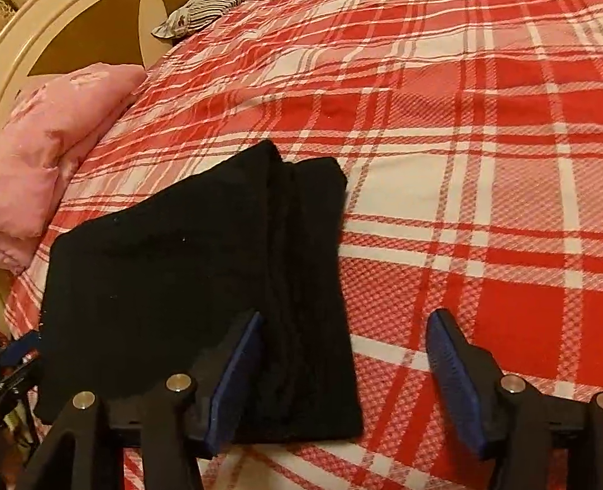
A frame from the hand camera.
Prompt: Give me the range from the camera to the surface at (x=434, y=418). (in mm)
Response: Roughly 94 mm

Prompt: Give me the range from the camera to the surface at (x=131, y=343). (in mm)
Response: Roughly 164 mm

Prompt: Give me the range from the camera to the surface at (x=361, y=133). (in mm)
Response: Roughly 195 mm

